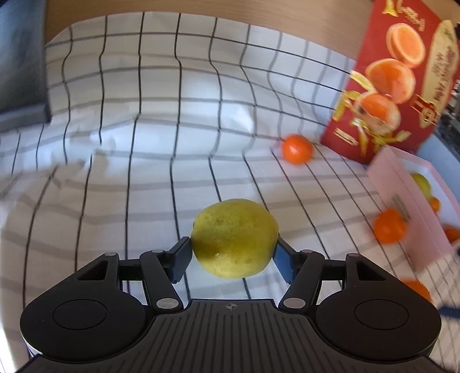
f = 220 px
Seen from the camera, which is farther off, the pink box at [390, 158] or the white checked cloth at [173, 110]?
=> pink box
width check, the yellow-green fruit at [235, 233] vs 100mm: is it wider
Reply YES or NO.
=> NO
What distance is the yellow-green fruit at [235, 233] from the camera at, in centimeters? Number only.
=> 12.2
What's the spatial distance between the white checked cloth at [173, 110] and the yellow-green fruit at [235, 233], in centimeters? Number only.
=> 17.2
